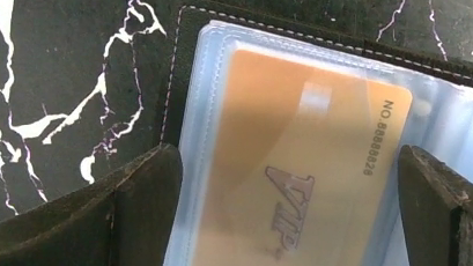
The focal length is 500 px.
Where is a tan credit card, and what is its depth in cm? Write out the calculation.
Pixel: (312, 120)
Edge pixels: (210, 166), (379, 206)
Size in pixels = √((379 - 210)² + (206 - 166)²) = 174 px
Actual size ≈ 5.6 cm
Depth = focal length × actual size / size in pixels = 500 × 5.6 / 174 = 16.1 cm
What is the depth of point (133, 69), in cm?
16.3
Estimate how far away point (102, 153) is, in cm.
17.4
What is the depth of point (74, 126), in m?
0.17
